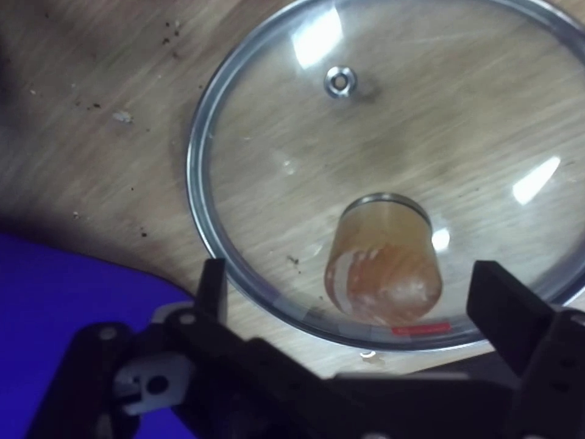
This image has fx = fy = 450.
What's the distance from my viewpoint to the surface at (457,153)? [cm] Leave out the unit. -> 17.2
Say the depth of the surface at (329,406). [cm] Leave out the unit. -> 7.7
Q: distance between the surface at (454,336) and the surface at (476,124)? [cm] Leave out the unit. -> 10.6
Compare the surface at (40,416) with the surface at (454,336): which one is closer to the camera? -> surface at (40,416)
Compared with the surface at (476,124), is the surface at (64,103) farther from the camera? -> Yep
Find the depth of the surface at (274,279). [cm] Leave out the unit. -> 22.6
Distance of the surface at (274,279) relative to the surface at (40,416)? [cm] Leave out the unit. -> 15.1
